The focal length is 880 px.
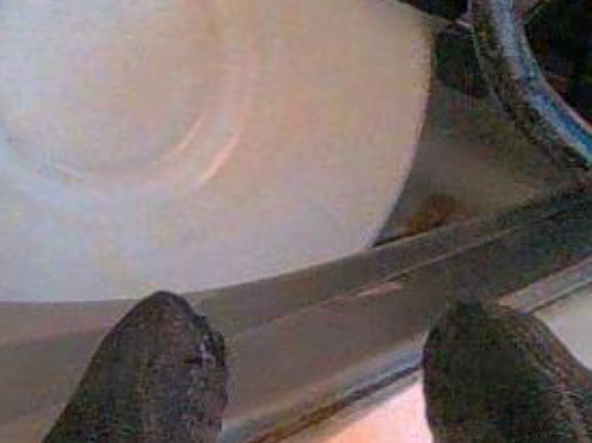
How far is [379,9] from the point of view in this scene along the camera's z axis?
9.14 inches

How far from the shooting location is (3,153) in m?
0.234

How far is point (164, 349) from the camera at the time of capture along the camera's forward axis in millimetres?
87

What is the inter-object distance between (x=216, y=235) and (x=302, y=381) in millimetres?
115

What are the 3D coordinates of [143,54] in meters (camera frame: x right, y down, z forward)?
(-0.042, -0.045, 0.241)

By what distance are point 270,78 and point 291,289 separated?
0.088 m

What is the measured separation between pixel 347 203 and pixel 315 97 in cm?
3.0

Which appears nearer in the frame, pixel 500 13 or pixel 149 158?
pixel 500 13

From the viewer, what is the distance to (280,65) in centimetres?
24.5

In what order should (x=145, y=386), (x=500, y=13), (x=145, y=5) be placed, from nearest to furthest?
(x=145, y=386) → (x=500, y=13) → (x=145, y=5)

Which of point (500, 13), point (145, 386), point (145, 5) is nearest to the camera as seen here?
point (145, 386)

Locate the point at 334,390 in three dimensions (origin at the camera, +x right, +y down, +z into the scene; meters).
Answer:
(0.006, 0.027, 0.139)

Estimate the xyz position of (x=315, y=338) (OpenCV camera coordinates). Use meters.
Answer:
(0.003, 0.020, 0.150)

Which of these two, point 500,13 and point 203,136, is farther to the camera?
point 203,136

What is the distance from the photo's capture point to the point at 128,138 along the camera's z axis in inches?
9.74

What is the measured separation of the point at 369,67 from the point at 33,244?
4.04 inches

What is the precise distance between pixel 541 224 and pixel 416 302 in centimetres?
3.4

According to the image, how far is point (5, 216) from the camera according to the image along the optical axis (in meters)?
0.234

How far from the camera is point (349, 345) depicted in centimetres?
15.0

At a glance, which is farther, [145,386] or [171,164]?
[171,164]

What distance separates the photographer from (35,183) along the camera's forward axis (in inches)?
9.39

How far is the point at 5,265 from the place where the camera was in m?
0.232
